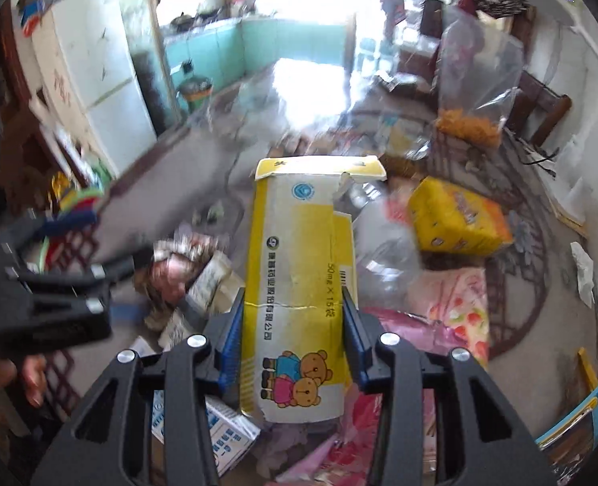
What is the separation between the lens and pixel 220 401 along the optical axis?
0.16 metres

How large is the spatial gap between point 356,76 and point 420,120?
24.3cm

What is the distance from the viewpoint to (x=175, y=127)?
37.1 cm

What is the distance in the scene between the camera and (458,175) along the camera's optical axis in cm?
30.7

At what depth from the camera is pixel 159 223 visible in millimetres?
251

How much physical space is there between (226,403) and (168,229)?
0.19 metres

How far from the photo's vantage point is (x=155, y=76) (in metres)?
1.25

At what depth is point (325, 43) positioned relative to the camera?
72.04 inches

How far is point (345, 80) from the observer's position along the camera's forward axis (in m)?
0.50

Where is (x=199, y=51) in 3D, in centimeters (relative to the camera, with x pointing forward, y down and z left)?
(156.4, -170.5, 88.8)

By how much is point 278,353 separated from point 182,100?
2.08 m

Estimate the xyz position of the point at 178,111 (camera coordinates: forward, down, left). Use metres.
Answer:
(1.521, -0.996, 0.917)

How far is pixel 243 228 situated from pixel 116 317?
0.542 feet

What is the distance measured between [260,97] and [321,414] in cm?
51.0

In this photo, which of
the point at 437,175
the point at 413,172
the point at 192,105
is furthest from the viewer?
the point at 192,105

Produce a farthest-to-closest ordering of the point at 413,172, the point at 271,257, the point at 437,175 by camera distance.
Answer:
the point at 437,175
the point at 413,172
the point at 271,257

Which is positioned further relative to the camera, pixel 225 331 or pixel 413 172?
pixel 413 172

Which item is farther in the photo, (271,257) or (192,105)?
(192,105)

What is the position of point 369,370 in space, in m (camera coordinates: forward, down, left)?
(0.070, 0.041, -0.023)

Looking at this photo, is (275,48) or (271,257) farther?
(275,48)

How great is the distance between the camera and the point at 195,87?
153.8 cm

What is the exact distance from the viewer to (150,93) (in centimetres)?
138.1

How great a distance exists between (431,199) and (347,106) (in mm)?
312
